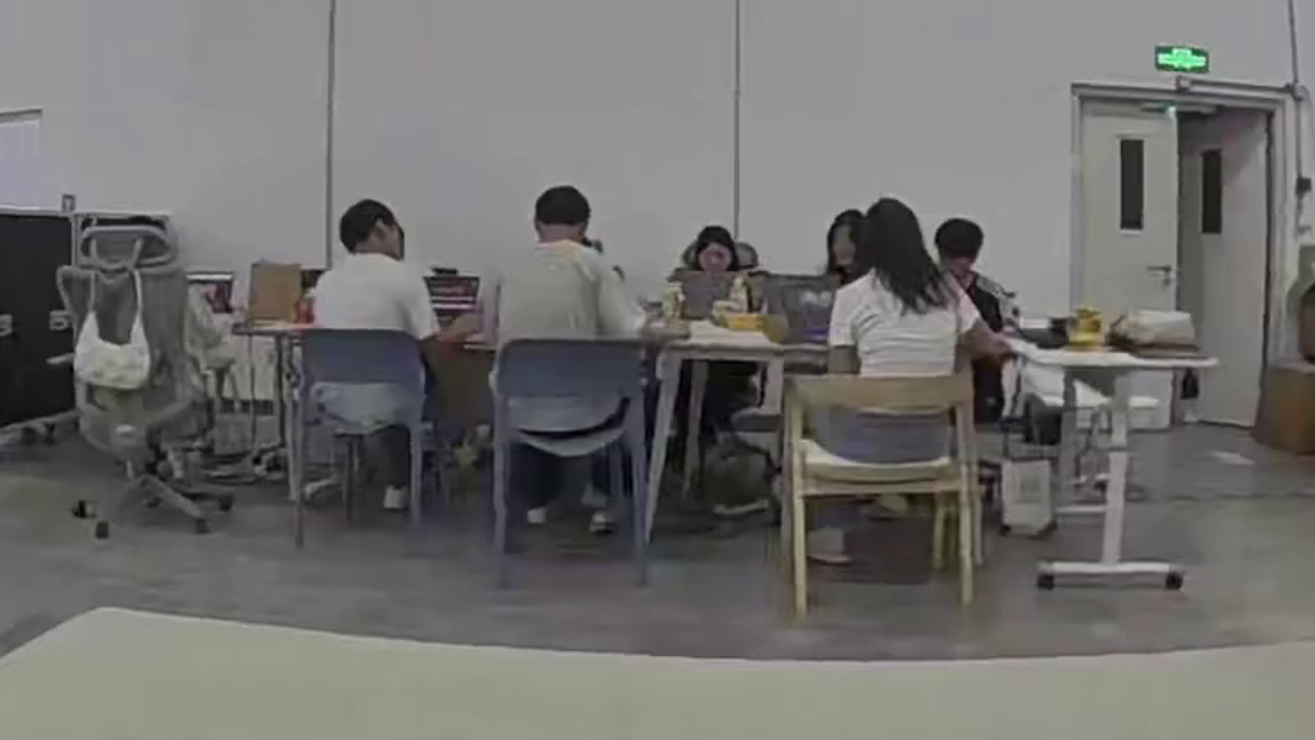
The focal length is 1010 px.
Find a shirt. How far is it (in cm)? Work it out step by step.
Position in the image: (895, 343)
Opposite edges: (830, 321), (963, 331)
Size in the image = sqrt((963 - 830)**2 + (331 - 321)**2) = 133 px
True size ~ 40.4 cm
Depth = focal length * true size / size in the image = 1010 * 40.4 / 133 = 306.8 cm
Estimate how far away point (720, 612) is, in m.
2.922
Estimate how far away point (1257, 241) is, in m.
5.974
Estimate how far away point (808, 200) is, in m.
5.922
